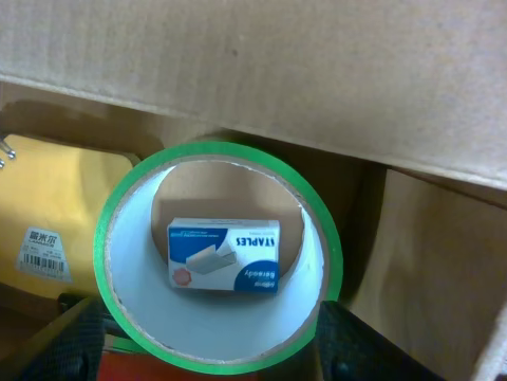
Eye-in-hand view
How far does the hand need to go straight ahead to be even with the box at (222, 258)? A rough figure will do. Tell me briefly. Answer: Roughly 6 centimeters ahead of the tips.
